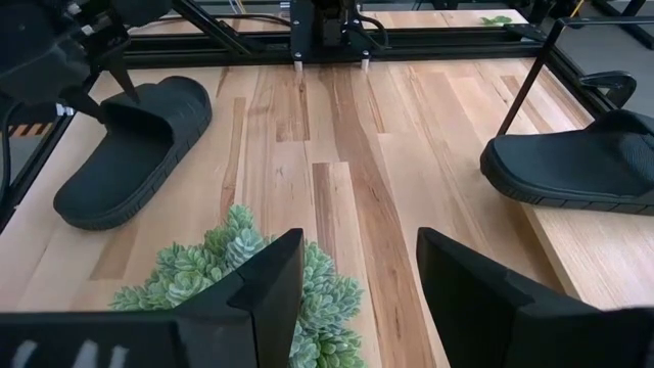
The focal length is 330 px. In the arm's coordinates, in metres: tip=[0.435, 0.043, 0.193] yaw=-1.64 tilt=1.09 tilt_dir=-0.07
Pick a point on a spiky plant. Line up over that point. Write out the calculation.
Spiky plant: at (191, 266)
Going straight down, the gripper lands at: (351, 337)
Gap right in the picture ≈ -0.086 m
Gap up in the picture ≈ 0.025 m
Picture right, in the arm's axes = (cos(yaw), sin(yaw)) = (cos(-1.64), sin(-1.64)) = (-0.069, -0.998)
Picture up, in the arm's axes = (-sin(yaw), cos(yaw)) = (0.998, -0.069)
Move = gap right × picture right + gap up × picture up = -0.086 × (-0.069, -0.998) + 0.025 × (0.998, -0.069) = (0.031, 0.084) m
New position = tip + move = (0.435, 0.043) + (0.031, 0.084) = (0.466, 0.127) m
Distance to move = √(0.031² + 0.084²) = 0.090 m
Lined up already (within 0.02 m)? 0.090 ≥ 0.02, so no
